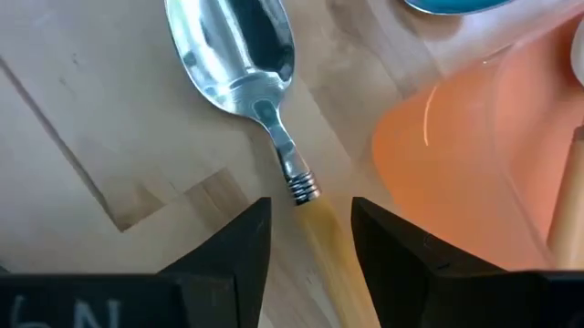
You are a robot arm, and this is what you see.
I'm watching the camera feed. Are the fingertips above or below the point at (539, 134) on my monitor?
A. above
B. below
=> B.
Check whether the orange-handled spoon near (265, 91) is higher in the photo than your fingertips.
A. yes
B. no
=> A.
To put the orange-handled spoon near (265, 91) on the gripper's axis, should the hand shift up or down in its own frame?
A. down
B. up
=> B.
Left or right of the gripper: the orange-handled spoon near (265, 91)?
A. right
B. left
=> B.
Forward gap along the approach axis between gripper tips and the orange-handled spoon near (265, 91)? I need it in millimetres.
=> 17mm
